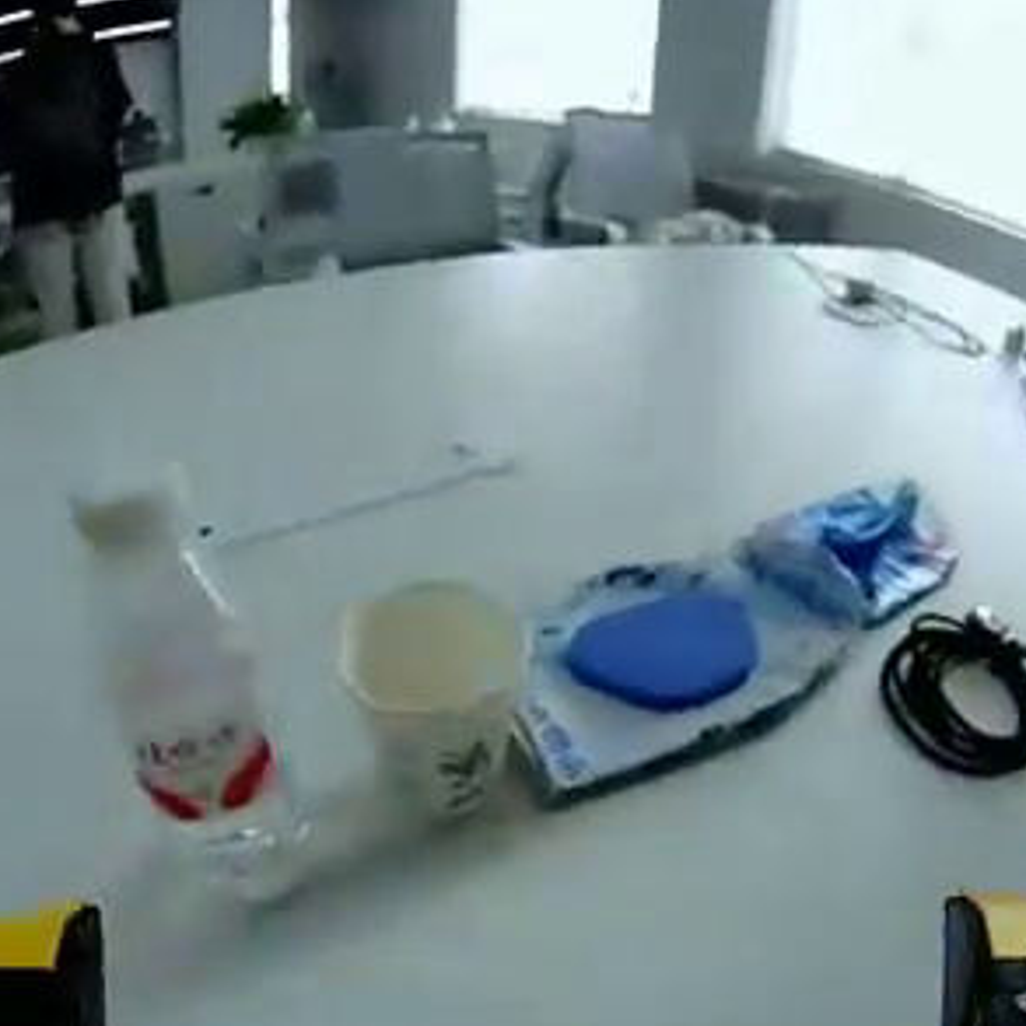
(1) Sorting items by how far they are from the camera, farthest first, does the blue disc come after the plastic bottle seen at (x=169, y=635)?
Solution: No.
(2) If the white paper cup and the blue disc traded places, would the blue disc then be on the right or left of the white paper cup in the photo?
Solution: Left.
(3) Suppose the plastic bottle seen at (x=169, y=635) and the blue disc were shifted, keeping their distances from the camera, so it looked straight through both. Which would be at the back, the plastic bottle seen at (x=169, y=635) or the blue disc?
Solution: The blue disc.
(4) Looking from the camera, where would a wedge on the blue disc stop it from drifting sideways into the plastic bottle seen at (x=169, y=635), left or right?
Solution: Left.
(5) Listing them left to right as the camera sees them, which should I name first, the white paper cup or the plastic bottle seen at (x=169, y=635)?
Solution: The plastic bottle.
